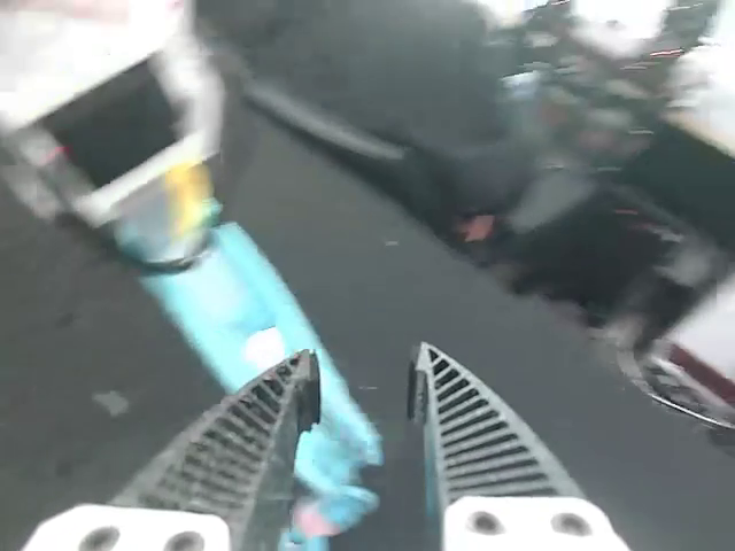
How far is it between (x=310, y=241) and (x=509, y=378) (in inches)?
7.90

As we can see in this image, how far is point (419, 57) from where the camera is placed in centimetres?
57.4

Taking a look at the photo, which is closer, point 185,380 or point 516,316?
point 185,380

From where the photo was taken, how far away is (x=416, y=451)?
1.132 ft

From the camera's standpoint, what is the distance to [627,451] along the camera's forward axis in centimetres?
39.1

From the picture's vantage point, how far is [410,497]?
0.324 m

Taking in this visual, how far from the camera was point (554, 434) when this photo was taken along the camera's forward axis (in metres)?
0.384

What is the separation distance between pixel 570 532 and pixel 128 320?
0.336 metres

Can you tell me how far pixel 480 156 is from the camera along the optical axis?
59.8cm

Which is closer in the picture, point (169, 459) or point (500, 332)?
point (169, 459)

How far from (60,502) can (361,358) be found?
0.651 ft

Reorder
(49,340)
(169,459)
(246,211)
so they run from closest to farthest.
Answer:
(169,459) → (49,340) → (246,211)

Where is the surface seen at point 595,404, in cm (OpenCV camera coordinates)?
(17.4, 10.3, 41.4)

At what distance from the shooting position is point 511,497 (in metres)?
0.082

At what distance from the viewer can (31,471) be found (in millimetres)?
277

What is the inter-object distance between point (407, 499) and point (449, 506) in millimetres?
265

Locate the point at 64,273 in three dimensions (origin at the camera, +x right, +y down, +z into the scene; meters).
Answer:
(-0.213, -0.001, 0.354)

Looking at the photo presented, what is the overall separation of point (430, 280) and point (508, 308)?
2.93 inches

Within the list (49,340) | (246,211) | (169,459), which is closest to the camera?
(169,459)

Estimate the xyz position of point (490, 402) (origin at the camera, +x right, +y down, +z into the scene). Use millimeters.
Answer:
(23, 25, 104)

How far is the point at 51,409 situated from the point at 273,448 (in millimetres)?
271

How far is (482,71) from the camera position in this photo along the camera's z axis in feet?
1.867

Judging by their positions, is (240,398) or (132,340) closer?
(240,398)
